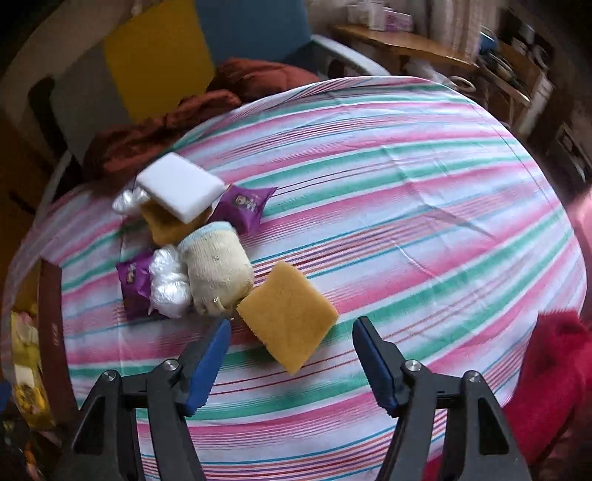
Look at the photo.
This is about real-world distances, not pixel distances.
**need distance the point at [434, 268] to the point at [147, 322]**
About 29.4 centimetres

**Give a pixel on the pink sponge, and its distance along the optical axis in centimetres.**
Can't see any pink sponge

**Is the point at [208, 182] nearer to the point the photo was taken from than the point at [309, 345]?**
No

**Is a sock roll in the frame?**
Yes

